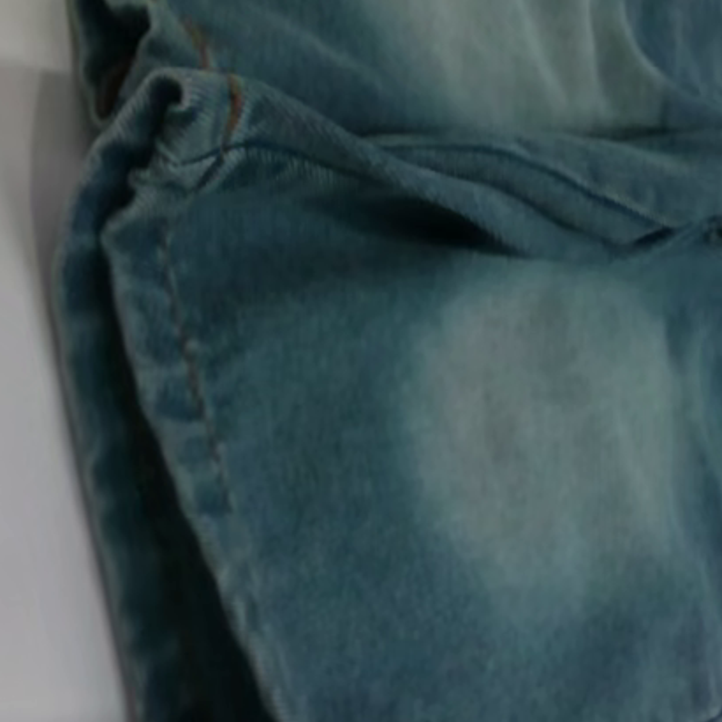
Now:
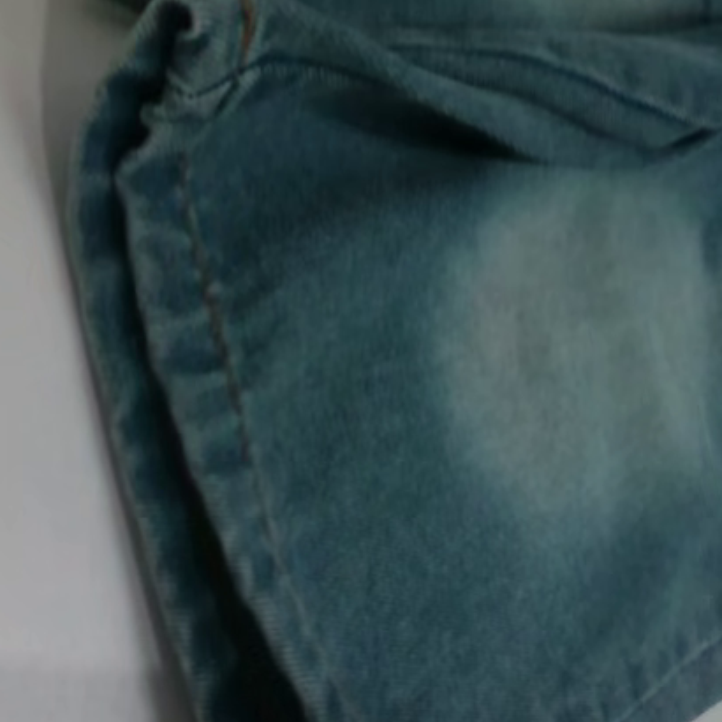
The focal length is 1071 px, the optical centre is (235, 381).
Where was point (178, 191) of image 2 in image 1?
[160, 252]
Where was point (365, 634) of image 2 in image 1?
[335, 693]
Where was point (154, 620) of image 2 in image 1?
[125, 665]
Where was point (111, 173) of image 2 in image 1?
[97, 232]
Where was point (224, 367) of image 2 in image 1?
[202, 418]
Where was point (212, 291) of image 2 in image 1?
[190, 347]
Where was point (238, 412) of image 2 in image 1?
[217, 462]
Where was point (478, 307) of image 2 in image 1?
[445, 383]
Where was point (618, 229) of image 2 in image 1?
[581, 319]
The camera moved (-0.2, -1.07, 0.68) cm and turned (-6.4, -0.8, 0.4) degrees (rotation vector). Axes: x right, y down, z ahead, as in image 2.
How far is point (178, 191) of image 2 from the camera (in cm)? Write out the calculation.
Same point in image 1: (160, 252)
Lens distortion: small
With the camera's turn undone = (160, 252) rotated by (6.4, 0.8, -0.4) degrees = (172, 129)
Disparity in y = 129 - 191 = -62 px
Pixels from centre = 129 - 381 = -252 px
Depth = (focal length · move down - pixels from centre · move ahead) / disparity = (1071 · (-1.07) - (-252) · 0.68) / (-62) = (-1145.97 - (-171.36)) / (-62) = -974.61 / (-62) = 15.7 cm
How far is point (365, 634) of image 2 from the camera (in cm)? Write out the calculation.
Same point in image 1: (335, 693)
Lens distortion: small
With the camera's turn undone = (335, 693) rotated by (6.4, 0.8, -0.4) degrees = (349, 566)
Disparity in y = 566 - 634 = -68 px
Pixels from centre = 566 - 381 = 185 px
Depth = (focal length · move down - pixels from centre · move ahead) / disparity = (1071 · (-1.07) - 185 · 0.68) / (-68) = (-1145.97 - 125.8) / (-68) = -1271.77 / (-68) = 18.7 cm
